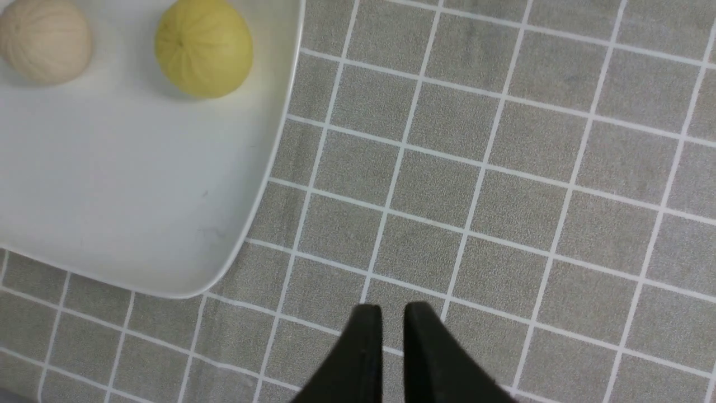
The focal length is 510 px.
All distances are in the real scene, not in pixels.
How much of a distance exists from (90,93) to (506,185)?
271 mm

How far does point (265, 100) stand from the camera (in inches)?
12.33

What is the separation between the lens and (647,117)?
28.7 cm

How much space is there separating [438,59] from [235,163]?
0.458 ft

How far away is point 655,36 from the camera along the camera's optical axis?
0.941ft

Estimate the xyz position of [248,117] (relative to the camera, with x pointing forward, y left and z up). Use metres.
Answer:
(0.315, 0.075, 0.058)

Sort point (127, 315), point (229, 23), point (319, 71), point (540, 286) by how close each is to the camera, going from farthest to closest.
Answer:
1. point (127, 315)
2. point (319, 71)
3. point (540, 286)
4. point (229, 23)

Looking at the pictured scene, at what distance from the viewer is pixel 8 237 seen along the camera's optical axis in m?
0.333

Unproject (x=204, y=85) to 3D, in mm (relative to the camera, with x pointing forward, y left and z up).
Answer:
(281, 91, 69)

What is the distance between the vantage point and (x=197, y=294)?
0.301m

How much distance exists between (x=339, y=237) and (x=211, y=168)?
91mm

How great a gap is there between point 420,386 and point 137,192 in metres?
0.283

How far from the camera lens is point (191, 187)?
1.051 feet

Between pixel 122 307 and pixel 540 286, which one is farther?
pixel 122 307

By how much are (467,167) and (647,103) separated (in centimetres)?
10.5

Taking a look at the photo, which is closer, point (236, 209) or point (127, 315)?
point (236, 209)

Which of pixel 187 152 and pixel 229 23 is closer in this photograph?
pixel 229 23

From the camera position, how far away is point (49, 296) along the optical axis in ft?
1.149

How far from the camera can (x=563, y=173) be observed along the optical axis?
295mm

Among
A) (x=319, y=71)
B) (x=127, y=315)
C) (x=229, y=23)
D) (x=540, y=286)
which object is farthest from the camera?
(x=127, y=315)

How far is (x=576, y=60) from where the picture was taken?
0.294 m

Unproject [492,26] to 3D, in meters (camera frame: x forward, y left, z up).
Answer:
(0.302, -0.073, 0.110)

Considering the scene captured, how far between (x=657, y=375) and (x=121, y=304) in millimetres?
334
